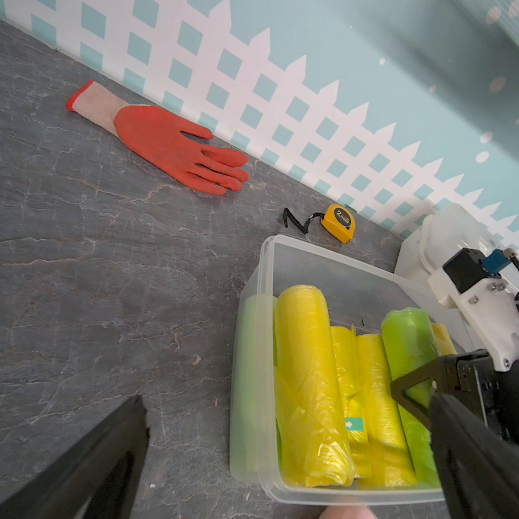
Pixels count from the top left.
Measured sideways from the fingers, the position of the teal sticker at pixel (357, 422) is 6.8cm to the right.
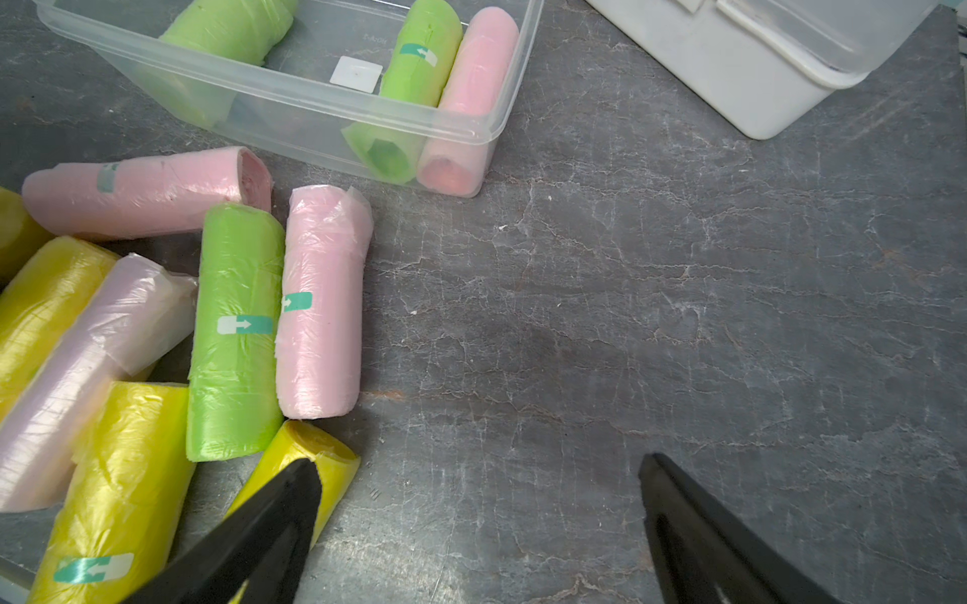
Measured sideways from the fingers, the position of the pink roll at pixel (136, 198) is 22.9cm to the left.
